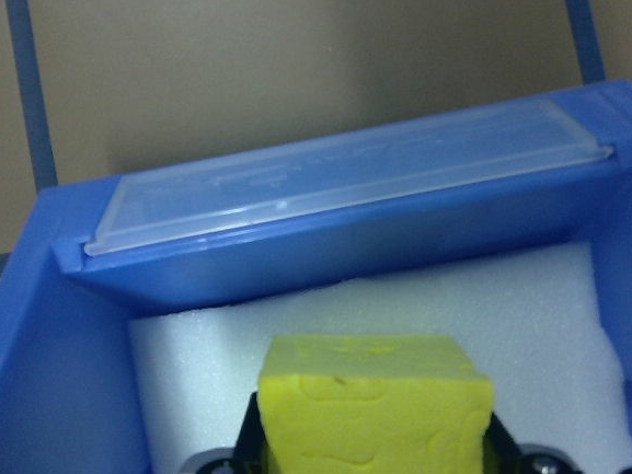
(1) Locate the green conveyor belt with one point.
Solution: The camera can't see the green conveyor belt from here.
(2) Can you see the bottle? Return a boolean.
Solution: False
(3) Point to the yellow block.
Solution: [375, 415]
